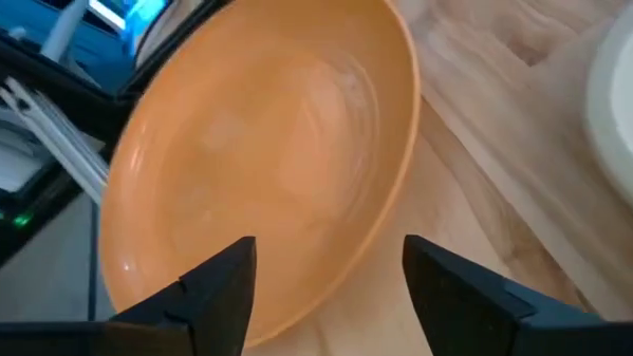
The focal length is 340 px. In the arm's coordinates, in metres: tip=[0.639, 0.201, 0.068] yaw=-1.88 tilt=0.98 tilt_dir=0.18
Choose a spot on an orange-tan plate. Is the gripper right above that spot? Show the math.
Orange-tan plate: pixel (263, 157)
Where the gripper would land: (405, 283)
Offset right in the picture ≈ -0.083 m
Offset up in the picture ≈ 0.092 m
Picture right, in the arm's axes = (cos(yaw), sin(yaw)) = (cos(-1.88), sin(-1.88)) = (-0.304, -0.953)
Picture up, in the arm's axes = (-sin(yaw), cos(yaw)) = (0.953, -0.304)
Move = offset right * picture right + offset up * picture up = -0.083 * (-0.304, -0.953) + 0.092 * (0.953, -0.304) = (0.113, 0.051) m
Target = tip + move = (0.639, 0.201) + (0.113, 0.051) = (0.752, 0.252) m
Distance to move = sqrt(0.113^2 + 0.051^2) = 0.124 m
Lined up (within 0.02 m)? 0.124 >= 0.02, so no
